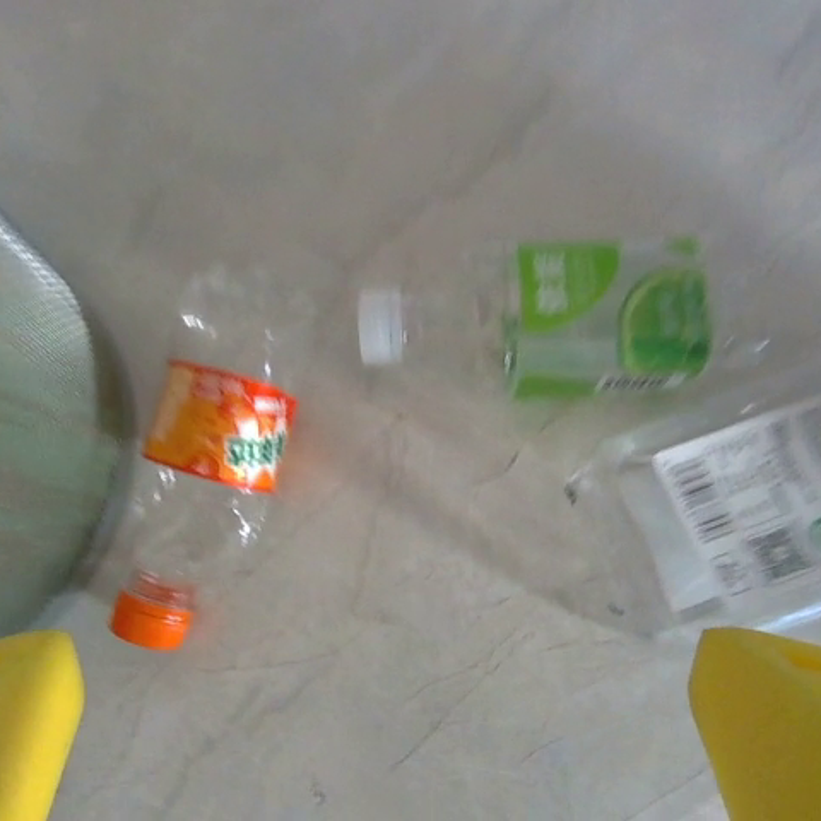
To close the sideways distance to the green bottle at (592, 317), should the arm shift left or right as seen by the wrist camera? right
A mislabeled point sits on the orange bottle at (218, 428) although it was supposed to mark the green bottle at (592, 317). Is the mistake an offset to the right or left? left
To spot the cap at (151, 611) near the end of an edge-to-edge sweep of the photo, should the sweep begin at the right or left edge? right
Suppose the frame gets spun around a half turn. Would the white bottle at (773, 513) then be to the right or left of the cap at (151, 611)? left
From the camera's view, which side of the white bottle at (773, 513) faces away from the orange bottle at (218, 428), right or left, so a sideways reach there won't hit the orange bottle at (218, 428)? right
